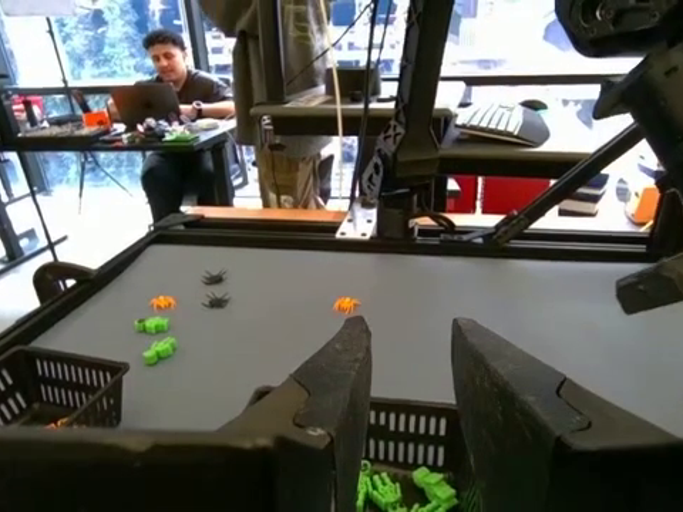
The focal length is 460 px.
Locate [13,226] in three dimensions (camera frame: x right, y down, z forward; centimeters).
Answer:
(-190.7, -16.9, 271.4)

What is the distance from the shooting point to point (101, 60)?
320.5 centimetres

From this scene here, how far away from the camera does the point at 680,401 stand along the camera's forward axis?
378 millimetres

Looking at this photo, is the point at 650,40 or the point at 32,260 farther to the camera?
the point at 32,260

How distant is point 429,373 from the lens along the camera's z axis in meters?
0.425

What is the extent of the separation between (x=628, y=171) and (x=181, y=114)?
2.888 meters

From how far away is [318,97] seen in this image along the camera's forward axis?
1140 millimetres

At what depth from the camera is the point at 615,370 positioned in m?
0.416

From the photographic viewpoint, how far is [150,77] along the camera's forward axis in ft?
8.775

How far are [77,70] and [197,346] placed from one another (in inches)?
138.50

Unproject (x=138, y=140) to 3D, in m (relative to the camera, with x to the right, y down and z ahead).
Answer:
(-0.856, -0.489, 1.969)

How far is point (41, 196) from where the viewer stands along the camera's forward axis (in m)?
3.438

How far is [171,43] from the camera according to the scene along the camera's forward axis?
7.603ft

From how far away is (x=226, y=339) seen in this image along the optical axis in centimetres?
48.4

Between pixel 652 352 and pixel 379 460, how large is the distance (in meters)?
0.302

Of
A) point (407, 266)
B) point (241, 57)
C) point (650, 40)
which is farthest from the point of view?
point (241, 57)

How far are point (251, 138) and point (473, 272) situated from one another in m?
0.777

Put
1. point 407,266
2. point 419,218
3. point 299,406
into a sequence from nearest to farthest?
point 299,406 < point 407,266 < point 419,218

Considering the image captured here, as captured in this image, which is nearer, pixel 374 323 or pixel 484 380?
pixel 484 380

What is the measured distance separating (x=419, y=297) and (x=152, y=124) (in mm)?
1985

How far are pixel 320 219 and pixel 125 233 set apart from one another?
2.619 metres

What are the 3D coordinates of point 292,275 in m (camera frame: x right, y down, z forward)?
(-0.064, 0.025, 0.609)
